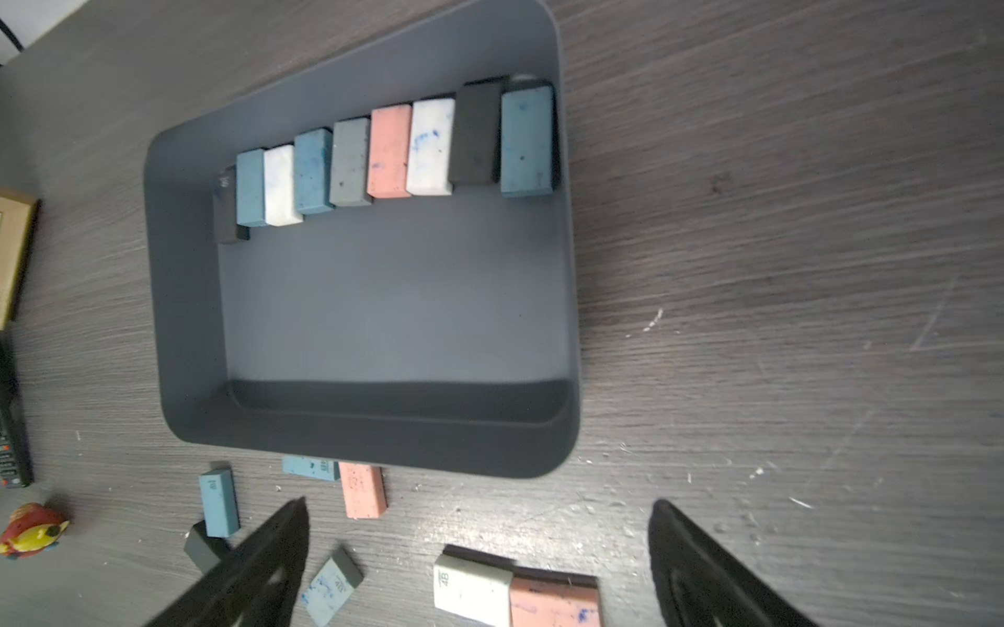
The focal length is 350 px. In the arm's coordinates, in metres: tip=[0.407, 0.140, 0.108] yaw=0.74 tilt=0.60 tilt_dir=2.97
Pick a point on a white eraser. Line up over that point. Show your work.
White eraser: pixel (430, 112)
Where the gripper would land: (556, 426)
Gap right in the picture ~ -0.066 m
Gap up in the picture ~ 0.152 m
Picture right, in the arm's axes = (cos(yaw), sin(yaw)) = (cos(0.74), sin(0.74)) = (0.738, 0.674)
Picture up, in the arm's axes = (-sin(yaw), cos(yaw)) = (-0.674, 0.738)
Move = gap right * picture right + gap up * picture up = -0.066 * (0.738, 0.674) + 0.152 * (-0.674, 0.738) = (-0.151, 0.068) m
Target = tip + move = (0.407, 0.140) + (-0.151, 0.068) = (0.256, 0.208) m
Distance to move = sqrt((-0.151)**2 + 0.068**2) = 0.166 m
Lined up before the move (within 0.02 m)? 0.166 >= 0.02, so no
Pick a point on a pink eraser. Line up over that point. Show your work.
Pink eraser: pixel (392, 118)
Where the gripper would land: (556, 426)
Gap right in the picture ~ -0.090 m
Gap up in the picture ~ 0.153 m
Picture right, in the arm's axes = (cos(yaw), sin(yaw)) = (cos(0.74), sin(0.74)) = (0.738, 0.674)
Picture up, in the arm's axes = (-sin(yaw), cos(yaw)) = (-0.674, 0.738)
Move = gap right * picture right + gap up * picture up = -0.090 * (0.738, 0.674) + 0.153 * (-0.674, 0.738) = (-0.170, 0.052) m
Target = tip + move = (0.407, 0.140) + (-0.170, 0.052) = (0.237, 0.192) m
Distance to move = sqrt((-0.170)**2 + 0.052**2) = 0.178 m
Lined up before the move (within 0.02 m)? 0.178 >= 0.02, so no
